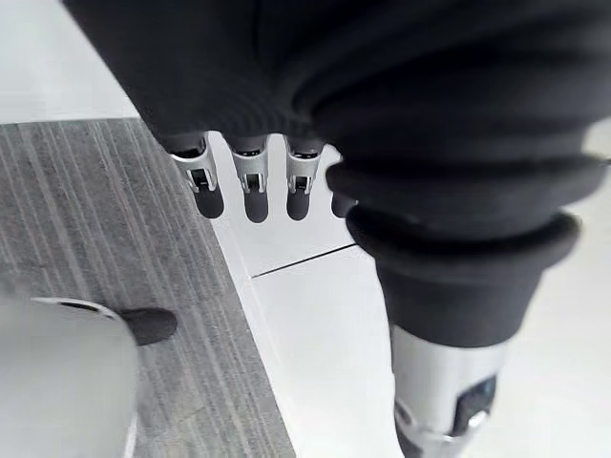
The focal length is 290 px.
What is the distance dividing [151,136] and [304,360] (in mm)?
559

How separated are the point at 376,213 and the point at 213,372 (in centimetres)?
66.6

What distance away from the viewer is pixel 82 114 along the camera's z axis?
1.845 feet

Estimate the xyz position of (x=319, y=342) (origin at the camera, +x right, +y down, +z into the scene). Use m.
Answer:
(0.010, 0.184, 0.503)

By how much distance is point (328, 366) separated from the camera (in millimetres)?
505

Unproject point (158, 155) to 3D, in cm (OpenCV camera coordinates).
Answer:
(-33.1, -17.5, 62.2)

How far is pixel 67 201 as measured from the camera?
0.542m

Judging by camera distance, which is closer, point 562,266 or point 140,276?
point 562,266

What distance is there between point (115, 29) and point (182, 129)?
3.2 centimetres

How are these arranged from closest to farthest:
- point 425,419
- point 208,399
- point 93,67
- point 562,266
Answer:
point 425,419
point 562,266
point 93,67
point 208,399

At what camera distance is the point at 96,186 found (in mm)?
566

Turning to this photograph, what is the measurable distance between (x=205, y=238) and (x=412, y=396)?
2.083ft

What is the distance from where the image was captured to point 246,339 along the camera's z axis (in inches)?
26.10

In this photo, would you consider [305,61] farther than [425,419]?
No

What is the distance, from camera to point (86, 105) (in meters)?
0.555

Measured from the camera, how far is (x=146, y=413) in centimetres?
55.0

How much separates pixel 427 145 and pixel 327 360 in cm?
50.7

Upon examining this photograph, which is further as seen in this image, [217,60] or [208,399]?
[208,399]

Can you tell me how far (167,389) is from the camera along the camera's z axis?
0.573 meters

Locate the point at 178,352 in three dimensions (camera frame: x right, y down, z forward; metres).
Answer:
(-0.278, 0.238, 0.594)

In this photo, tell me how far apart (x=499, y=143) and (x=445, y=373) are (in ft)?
0.158

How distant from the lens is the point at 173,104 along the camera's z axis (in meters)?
0.066

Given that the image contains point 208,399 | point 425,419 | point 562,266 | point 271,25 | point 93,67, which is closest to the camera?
point 271,25
